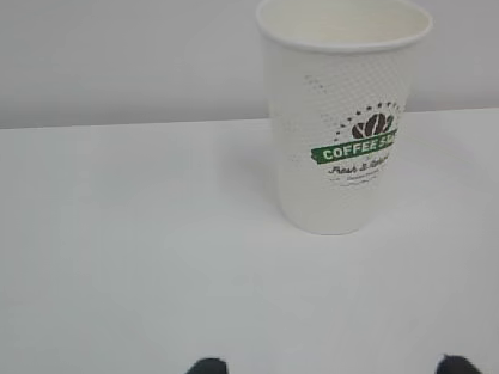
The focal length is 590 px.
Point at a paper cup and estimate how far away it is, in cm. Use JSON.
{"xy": [338, 46], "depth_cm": 25.9}
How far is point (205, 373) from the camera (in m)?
0.109
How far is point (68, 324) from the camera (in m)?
0.277
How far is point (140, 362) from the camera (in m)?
0.263
